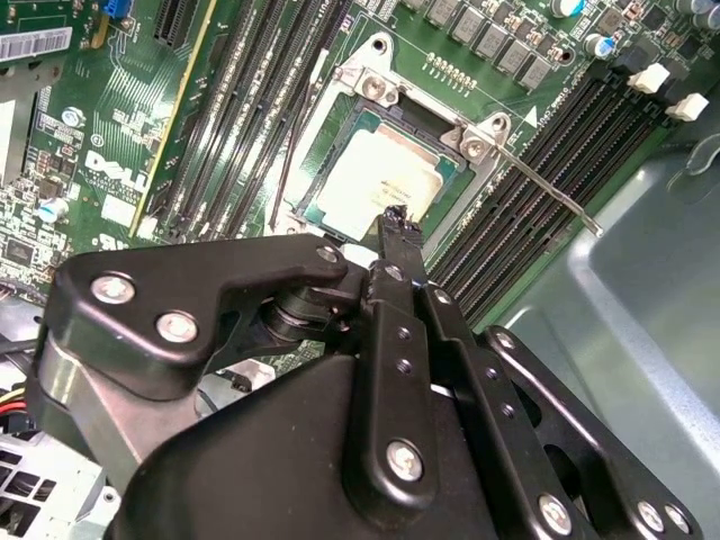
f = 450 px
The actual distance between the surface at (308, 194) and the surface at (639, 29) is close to 13.8 centimeters.
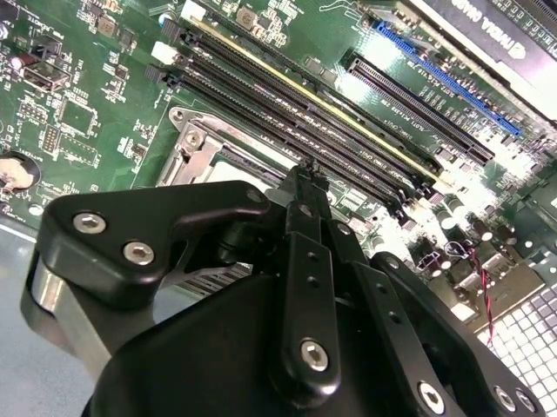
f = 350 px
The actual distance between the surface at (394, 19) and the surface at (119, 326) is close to 11.1 centimeters.
